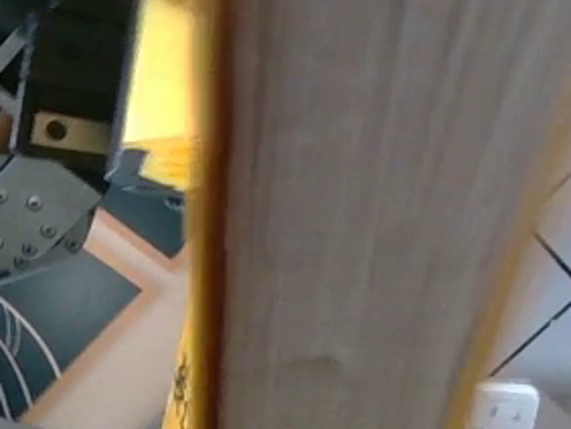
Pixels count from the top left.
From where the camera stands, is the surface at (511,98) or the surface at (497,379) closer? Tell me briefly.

The nearer one is the surface at (511,98).

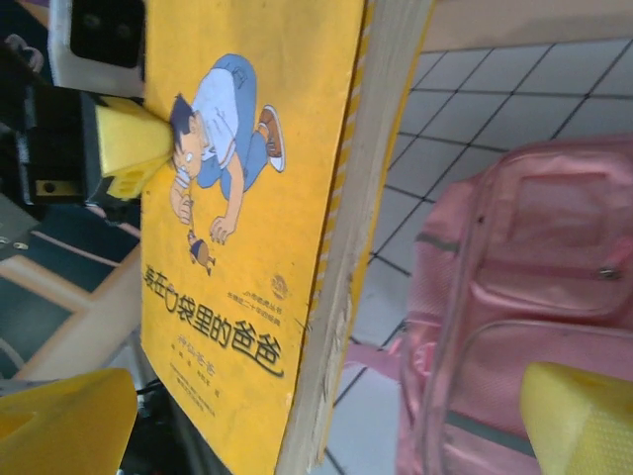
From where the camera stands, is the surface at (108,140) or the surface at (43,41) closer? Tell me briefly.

The nearer one is the surface at (108,140).

